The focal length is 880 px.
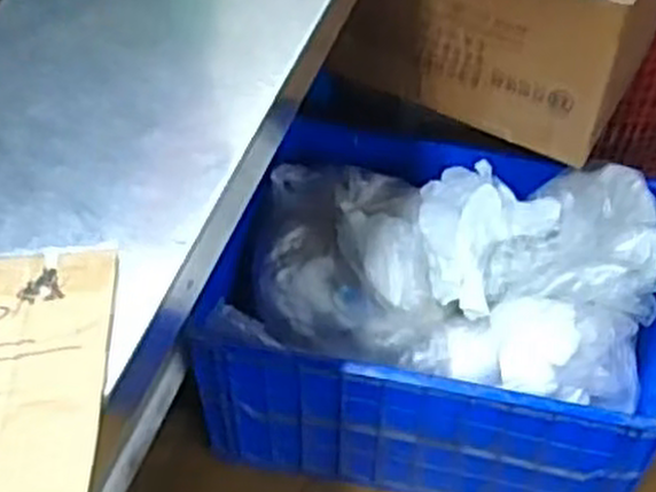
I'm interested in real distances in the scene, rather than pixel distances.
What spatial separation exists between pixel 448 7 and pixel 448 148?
30.6 cm

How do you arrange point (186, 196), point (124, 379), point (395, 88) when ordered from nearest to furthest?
point (124, 379) < point (186, 196) < point (395, 88)

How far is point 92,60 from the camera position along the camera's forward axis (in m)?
0.680

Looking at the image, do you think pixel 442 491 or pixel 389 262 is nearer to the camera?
pixel 389 262

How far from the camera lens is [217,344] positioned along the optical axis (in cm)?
111.2

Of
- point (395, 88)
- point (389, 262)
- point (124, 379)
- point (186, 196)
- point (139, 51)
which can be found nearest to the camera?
point (124, 379)

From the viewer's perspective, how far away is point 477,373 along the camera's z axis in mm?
1138

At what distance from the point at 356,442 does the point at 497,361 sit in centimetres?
24.3

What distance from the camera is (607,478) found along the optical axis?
116.8 cm

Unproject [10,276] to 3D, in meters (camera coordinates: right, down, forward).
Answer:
(-0.181, 0.018, 0.542)

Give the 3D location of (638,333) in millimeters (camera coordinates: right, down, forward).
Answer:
(426, 120, 1173)

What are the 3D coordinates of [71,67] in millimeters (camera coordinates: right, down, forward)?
(-184, -131, 675)

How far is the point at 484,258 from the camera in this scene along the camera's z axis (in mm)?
1145

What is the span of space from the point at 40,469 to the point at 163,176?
0.217 metres

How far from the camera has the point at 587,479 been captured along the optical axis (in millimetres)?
1162

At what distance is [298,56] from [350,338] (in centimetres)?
56.4

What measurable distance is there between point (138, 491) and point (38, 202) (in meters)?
0.844

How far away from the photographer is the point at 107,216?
22.69 inches

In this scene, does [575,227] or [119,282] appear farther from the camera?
[575,227]

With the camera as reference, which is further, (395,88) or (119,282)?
(395,88)

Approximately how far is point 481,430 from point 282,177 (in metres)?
0.448

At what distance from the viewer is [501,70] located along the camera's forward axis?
111.3 cm

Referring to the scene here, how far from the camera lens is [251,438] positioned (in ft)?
4.116
